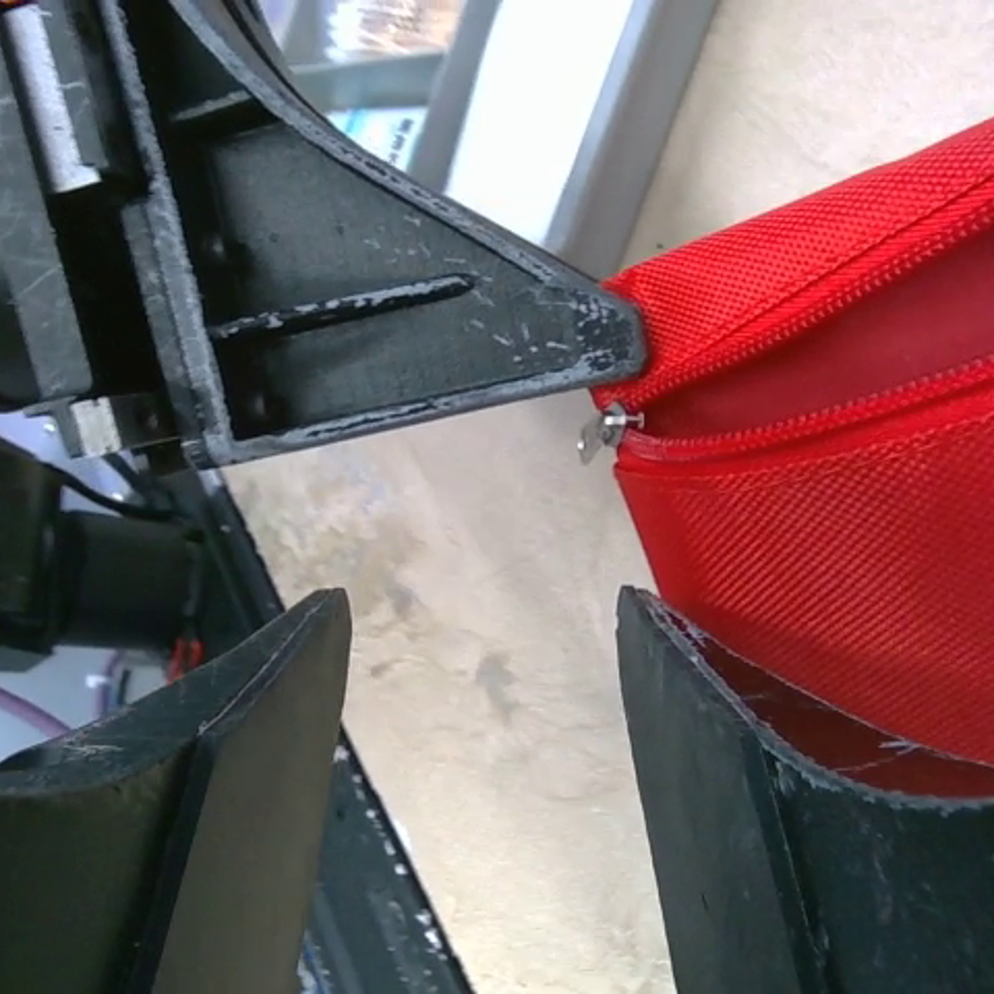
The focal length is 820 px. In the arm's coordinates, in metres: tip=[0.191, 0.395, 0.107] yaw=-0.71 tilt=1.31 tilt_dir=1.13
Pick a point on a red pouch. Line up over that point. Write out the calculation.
Red pouch: at (876, 460)
Where the gripper would land: (731, 657)
Offset right in the picture ≈ 0.065 m
Offset up in the picture ≈ 0.016 m
Picture right, in the arm's axes = (cos(yaw), sin(yaw)) = (cos(-0.71), sin(-0.71)) = (0.758, -0.652)
Picture up, in the arm's axes = (-sin(yaw), cos(yaw)) = (0.652, 0.758)
Move = offset right × picture right + offset up × picture up = 0.065 × (0.758, -0.652) + 0.016 × (0.652, 0.758) = (0.060, -0.030) m
Target = tip + move = (0.191, 0.395) + (0.060, -0.030) = (0.251, 0.365) m
Length of the move = √(0.060² + (-0.030)²) = 0.067 m
Lined up before moving (within 0.02 m)? 0.067 ≥ 0.02, so no
